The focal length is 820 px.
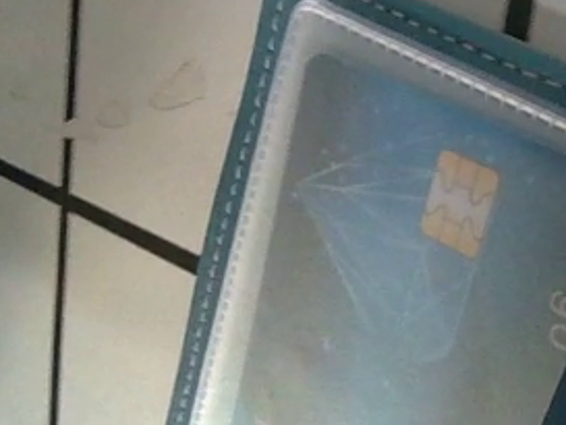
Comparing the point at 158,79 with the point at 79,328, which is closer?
the point at 158,79

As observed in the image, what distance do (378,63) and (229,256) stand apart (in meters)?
0.040

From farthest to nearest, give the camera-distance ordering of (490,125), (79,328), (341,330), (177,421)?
(79,328)
(177,421)
(341,330)
(490,125)

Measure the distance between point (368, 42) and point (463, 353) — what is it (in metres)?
0.040

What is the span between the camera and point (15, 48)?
0.186 metres

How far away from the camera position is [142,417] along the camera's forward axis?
165 millimetres

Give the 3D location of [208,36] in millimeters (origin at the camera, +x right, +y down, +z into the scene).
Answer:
(-12, -29, 139)

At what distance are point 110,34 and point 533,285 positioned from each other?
0.333 ft

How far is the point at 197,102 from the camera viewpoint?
14.2 cm

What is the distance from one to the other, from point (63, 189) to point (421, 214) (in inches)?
3.94

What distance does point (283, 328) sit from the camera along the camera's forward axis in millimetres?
120

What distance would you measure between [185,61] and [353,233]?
0.053m

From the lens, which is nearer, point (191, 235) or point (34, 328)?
point (191, 235)

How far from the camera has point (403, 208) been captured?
101 millimetres

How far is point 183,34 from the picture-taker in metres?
0.143

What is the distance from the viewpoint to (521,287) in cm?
8.9

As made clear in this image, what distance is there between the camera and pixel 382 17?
10.3 cm

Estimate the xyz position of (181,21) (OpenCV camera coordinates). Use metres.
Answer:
(-0.017, -0.032, 0.143)

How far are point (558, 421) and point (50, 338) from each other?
5.04 inches

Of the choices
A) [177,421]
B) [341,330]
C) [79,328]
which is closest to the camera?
[341,330]

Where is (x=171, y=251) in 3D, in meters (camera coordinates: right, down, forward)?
(-0.019, 0.007, 0.153)

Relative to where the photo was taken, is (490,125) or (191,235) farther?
(191,235)

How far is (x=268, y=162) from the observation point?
118mm
